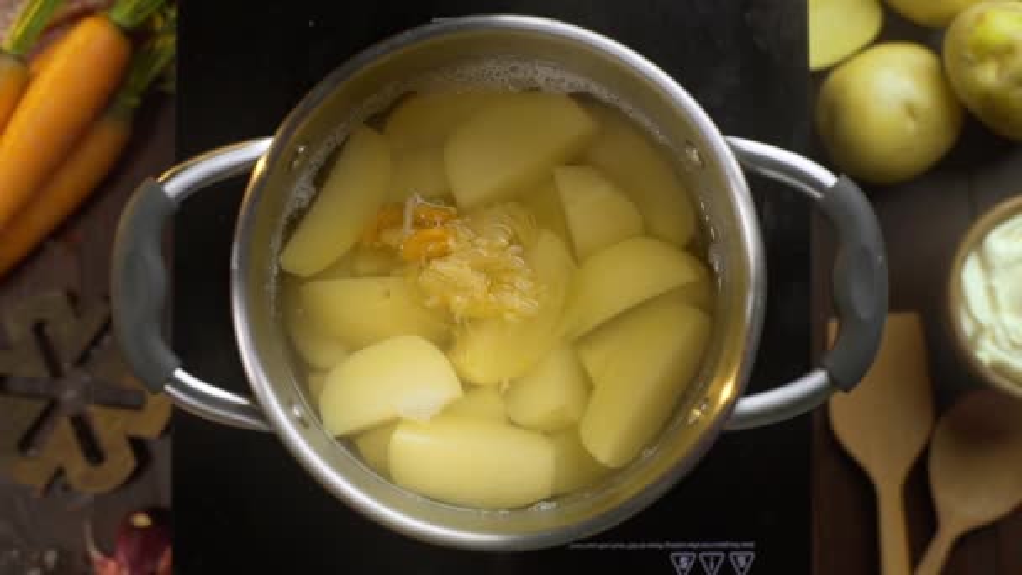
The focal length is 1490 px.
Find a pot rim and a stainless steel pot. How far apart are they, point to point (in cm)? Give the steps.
Pot rim: at (291, 419), depth ≈ 62.0 cm
Stainless steel pot: at (705, 184), depth ≈ 62.6 cm
Offset in the image plane ≈ 19.9 cm
Depth offset = 62.6 - 62.0 = 0.6 cm
Total distance = sqrt(offset in the image plane^2 + depth offset^2) = sqrt(19.9^2 + 0.6^2) = 19.9 cm
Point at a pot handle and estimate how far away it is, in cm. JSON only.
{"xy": [152, 283], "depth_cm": 61.1}
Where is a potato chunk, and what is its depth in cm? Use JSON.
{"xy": [639, 375], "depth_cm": 63.8}
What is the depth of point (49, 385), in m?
0.769
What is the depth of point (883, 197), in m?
0.734
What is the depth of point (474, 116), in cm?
65.0
